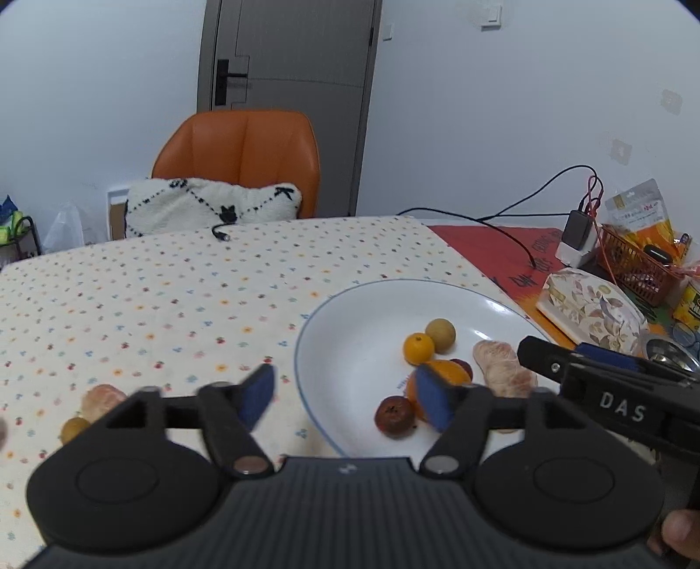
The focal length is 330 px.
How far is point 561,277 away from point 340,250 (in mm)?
271

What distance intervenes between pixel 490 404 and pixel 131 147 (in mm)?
1695

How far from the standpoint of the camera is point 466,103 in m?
0.932

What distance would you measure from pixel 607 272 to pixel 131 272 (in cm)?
79.7

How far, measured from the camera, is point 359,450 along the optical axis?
0.535 feet

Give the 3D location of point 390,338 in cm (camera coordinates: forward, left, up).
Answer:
(26.2, -3.5, -3.7)

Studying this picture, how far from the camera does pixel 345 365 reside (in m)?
0.230

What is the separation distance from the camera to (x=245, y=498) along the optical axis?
0.158 ft

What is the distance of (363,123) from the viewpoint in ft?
5.189

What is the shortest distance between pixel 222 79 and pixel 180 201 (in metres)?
0.937

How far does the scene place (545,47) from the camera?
581 mm

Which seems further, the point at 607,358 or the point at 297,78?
the point at 297,78

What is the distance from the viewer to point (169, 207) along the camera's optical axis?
675 mm

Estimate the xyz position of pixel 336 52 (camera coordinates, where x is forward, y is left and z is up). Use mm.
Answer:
(1305, 56, 1201)

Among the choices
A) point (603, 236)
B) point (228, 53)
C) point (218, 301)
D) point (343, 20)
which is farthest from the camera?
point (343, 20)

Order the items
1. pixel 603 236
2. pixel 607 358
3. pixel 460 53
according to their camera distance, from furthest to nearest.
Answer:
1. pixel 460 53
2. pixel 603 236
3. pixel 607 358

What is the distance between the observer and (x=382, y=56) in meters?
1.318

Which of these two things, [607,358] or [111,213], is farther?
[111,213]

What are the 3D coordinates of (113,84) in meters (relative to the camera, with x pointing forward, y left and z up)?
(0.973, 1.077, 0.959)

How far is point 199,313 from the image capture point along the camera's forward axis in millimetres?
275

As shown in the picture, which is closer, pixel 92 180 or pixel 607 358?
pixel 607 358

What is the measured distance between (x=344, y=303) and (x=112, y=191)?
1604 millimetres

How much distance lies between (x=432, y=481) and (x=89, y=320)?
32.4 centimetres
